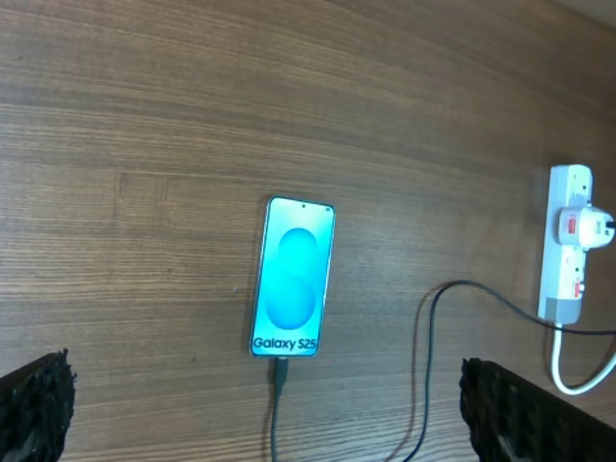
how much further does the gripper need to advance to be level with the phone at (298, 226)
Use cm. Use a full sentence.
Measured along the approach axis, the fingertips are short of the phone at (298, 226) by 28.0 centimeters.

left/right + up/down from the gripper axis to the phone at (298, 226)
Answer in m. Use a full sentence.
The alignment correction needed for the phone at (298, 226) in the tool frame is 0.021 meters to the right and 0.094 meters down.

